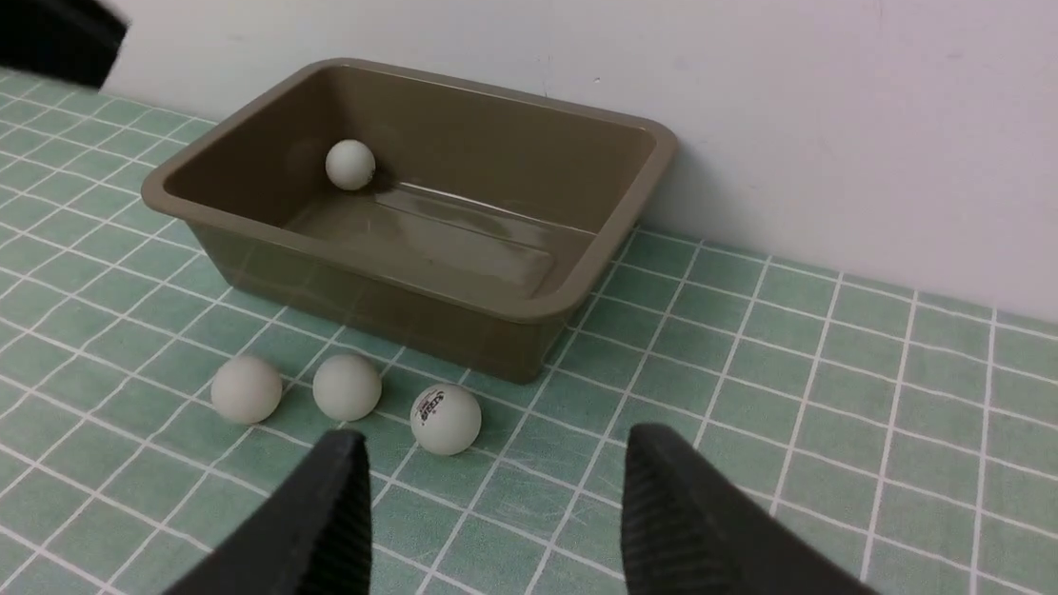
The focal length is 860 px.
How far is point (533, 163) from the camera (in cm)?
65.1
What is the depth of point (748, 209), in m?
0.624
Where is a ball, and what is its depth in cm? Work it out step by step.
Pixel: (345, 379)
Edge pixels: (312, 387), (381, 387)
Size in the image = 381 - 312 = 69 px
True size ≈ 4.0 cm
Depth = focal length * true size / size in the image = 860 * 4.0 / 69 = 49.9 cm
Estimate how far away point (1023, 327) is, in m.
0.564
